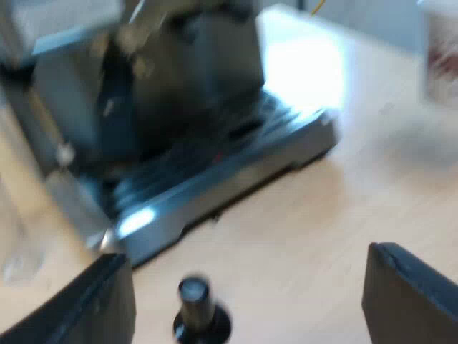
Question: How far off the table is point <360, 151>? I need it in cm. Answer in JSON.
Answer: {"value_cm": 0.0}

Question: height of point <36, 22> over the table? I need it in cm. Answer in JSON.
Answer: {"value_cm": 23.8}

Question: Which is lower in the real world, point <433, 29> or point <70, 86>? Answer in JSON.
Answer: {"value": "point <70, 86>"}

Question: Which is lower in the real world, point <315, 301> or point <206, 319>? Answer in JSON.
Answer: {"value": "point <315, 301>"}

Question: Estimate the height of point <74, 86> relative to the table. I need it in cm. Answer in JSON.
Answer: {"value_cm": 13.7}

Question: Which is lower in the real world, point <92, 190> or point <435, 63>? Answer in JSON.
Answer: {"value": "point <92, 190>"}

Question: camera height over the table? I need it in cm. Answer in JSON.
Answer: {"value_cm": 34.0}

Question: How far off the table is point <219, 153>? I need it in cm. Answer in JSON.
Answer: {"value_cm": 5.4}

